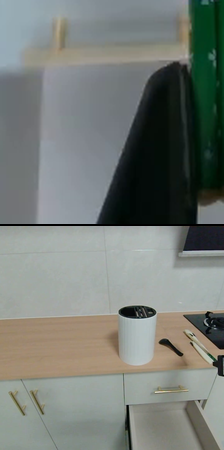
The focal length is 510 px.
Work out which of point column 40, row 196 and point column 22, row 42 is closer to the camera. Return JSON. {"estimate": "point column 22, row 42"}
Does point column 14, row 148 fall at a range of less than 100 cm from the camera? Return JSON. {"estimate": true}
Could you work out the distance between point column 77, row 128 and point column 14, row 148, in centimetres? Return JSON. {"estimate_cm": 9.3}
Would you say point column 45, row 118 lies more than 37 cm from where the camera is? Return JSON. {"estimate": true}
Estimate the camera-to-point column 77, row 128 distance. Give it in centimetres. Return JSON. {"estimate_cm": 64.6}
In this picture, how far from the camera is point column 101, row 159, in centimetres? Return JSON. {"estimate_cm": 63.4}
